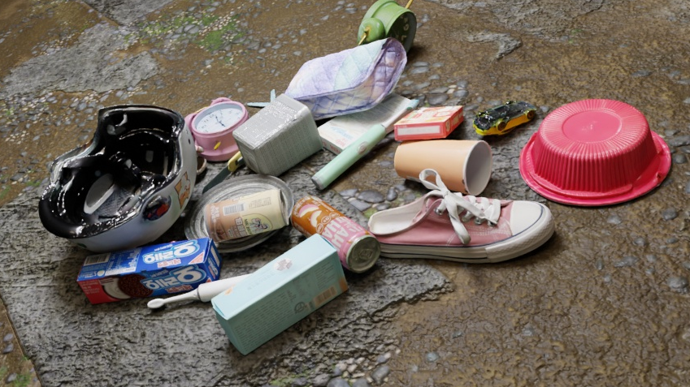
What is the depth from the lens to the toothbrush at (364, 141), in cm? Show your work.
Opposite edges: (315, 185), (417, 100)
Real size across the line of sight ≈ 21.2 cm
Size in the image = √((417 − 315)² + (185 − 100)²) = 133 px
Focal length ≈ 750 px
Distance from the camera = focal length × real size ÷ size in the image = 750 × 21.2 ÷ 133 = 119.5 cm
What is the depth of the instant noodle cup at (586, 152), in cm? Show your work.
Opposite edges: (520, 156), (671, 156)
Real size across the line of sight ≈ 20.6 cm
Size in the image = 671 − 520 = 151 px
Distance from the camera = focal length × real size ÷ size in the image = 750 × 20.6 ÷ 151 = 102.3 cm
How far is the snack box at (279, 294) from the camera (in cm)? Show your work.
Opposite edges: (222, 328), (338, 254)
Real size across the line of sight ≈ 18.0 cm
Size in the image = √((338 − 222)² + (328 − 254)²) = 138 px
Distance from the camera = focal length × real size ÷ size in the image = 750 × 18.0 ÷ 138 = 97.8 cm
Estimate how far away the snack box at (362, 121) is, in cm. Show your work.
Opposite edges: (321, 142), (417, 100)
Real size across the line of sight ≈ 17.6 cm
Size in the image = √((417 − 321)² + (142 − 100)²) = 105 px
Distance from the camera = focal length × real size ÷ size in the image = 750 × 17.6 ÷ 105 = 125.7 cm
